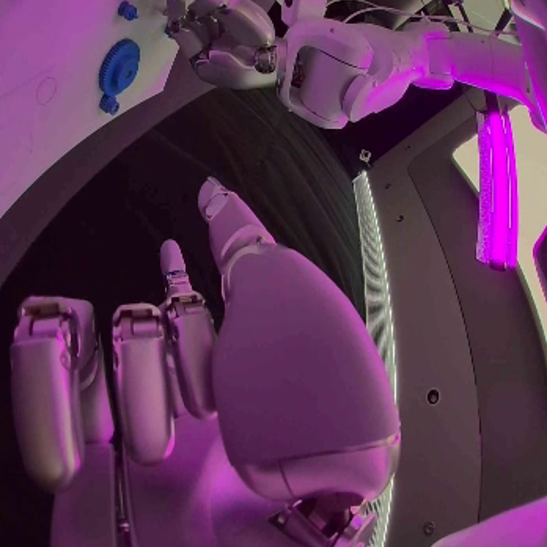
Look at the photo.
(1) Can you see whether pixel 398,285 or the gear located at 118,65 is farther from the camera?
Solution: pixel 398,285
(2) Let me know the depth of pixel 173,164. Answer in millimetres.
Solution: 698 millimetres
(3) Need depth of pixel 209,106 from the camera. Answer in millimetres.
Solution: 1030 millimetres
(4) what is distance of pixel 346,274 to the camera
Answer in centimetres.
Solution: 161.4 centimetres
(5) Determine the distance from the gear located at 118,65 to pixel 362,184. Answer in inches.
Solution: 128.6 inches
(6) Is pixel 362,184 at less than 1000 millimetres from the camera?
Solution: nope
